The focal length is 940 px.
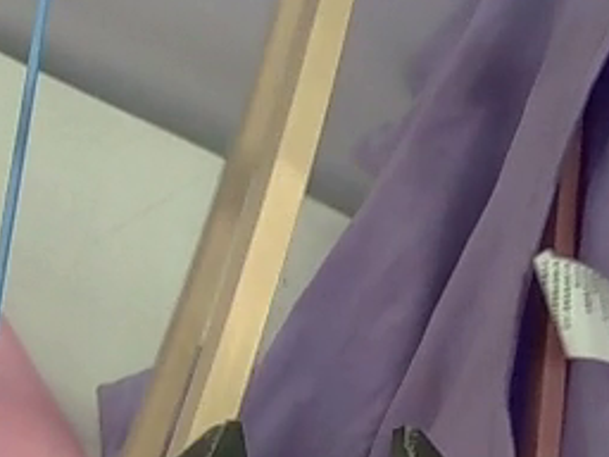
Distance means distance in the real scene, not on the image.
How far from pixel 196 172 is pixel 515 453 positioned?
415 millimetres

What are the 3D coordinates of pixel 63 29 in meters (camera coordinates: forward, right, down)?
(0.635, -0.157, -0.128)

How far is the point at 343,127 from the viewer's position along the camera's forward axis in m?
0.593

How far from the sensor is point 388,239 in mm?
430

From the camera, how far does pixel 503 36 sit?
379 mm

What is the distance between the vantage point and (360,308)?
0.446 meters

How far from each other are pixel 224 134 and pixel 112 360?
0.178 m

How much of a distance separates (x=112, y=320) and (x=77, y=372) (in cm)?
3.9

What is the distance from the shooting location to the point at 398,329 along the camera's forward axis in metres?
0.432

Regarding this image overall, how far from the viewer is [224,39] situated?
0.585 m

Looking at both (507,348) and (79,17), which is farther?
(79,17)

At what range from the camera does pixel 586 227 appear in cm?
26.2

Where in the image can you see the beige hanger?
[284, 210]

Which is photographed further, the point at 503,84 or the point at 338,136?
the point at 338,136

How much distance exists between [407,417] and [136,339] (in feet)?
0.735

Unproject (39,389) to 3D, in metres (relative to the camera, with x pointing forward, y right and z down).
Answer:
(0.531, -0.151, 0.092)

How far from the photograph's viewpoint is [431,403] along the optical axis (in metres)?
0.363
